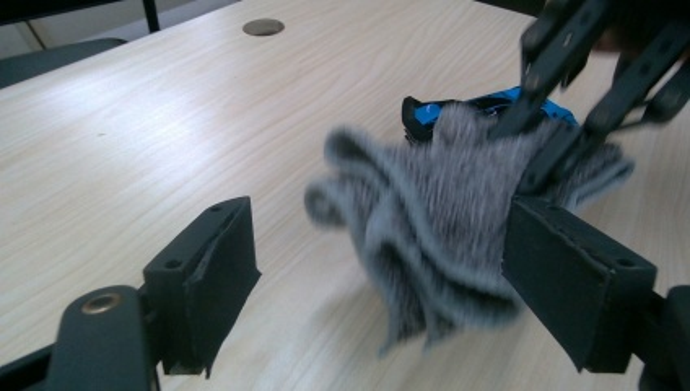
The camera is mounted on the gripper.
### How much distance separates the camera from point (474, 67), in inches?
14.4 in

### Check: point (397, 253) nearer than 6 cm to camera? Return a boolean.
False

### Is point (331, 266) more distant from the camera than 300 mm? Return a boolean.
False

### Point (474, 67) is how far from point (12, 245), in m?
0.404 m

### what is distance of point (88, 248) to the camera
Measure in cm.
21.3 cm

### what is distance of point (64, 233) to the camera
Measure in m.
0.219 m

